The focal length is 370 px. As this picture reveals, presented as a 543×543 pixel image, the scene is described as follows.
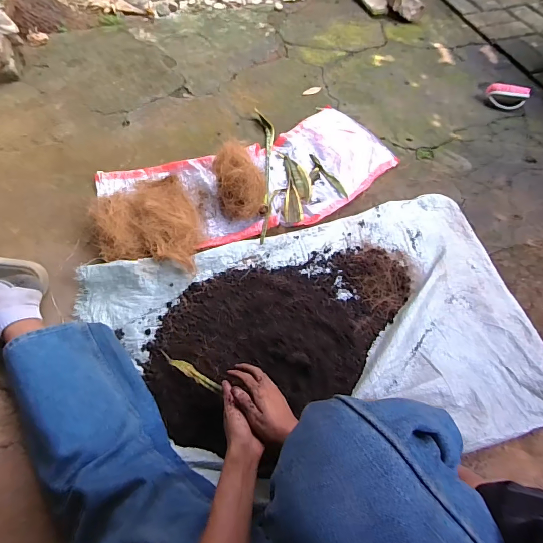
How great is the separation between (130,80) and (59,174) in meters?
0.48

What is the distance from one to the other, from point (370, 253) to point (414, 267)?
10.5 cm

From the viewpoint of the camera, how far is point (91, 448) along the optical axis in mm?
564

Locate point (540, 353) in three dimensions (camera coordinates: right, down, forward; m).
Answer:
(0.546, 0.166, 0.755)

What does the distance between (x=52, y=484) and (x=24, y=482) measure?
0.12 meters

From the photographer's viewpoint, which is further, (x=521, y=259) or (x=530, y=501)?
(x=521, y=259)

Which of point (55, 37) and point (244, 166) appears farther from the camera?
point (55, 37)

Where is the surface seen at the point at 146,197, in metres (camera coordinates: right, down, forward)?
(-0.292, -0.172, 0.866)

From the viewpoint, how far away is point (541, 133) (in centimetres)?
115.2

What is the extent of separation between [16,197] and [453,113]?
132.0cm

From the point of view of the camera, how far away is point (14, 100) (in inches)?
46.89

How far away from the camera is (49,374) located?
0.65 meters

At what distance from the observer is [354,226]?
3.015 feet

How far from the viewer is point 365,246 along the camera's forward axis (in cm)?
89.1

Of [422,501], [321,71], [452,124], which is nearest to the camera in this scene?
[422,501]

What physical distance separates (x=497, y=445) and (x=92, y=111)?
1.35 metres

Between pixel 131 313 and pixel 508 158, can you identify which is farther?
pixel 508 158

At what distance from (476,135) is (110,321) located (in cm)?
115.6

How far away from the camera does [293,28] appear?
1490 millimetres

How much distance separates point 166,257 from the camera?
808 mm

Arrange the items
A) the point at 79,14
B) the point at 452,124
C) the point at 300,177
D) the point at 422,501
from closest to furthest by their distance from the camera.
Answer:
the point at 422,501 → the point at 300,177 → the point at 452,124 → the point at 79,14

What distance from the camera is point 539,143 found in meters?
1.17

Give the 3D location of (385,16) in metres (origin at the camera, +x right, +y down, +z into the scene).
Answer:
(0.480, -1.071, 1.562)
